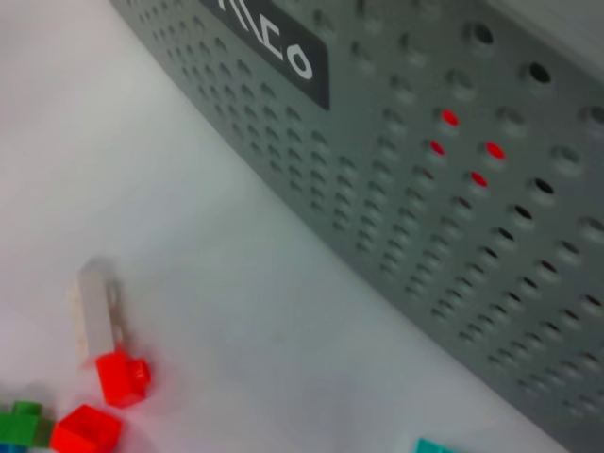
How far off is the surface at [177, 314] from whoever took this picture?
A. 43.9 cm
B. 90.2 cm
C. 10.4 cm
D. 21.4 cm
D
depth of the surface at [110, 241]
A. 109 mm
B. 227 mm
B
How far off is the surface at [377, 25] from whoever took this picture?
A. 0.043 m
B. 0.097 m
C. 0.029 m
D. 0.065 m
B
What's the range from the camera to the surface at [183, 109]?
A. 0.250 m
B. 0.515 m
A
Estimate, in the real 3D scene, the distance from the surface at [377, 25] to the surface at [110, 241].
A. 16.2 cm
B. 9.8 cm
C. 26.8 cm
A
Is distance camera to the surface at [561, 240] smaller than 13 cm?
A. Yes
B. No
A
